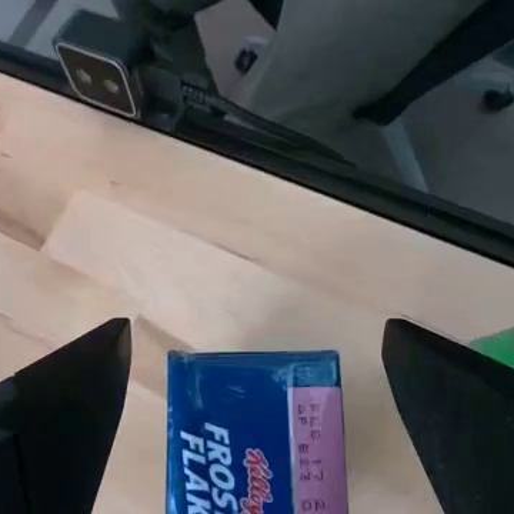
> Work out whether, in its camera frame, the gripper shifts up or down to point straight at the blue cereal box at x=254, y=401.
down
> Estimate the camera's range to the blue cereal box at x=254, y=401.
approx. 11.4 cm
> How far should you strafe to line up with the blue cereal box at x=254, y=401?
0.2 cm left
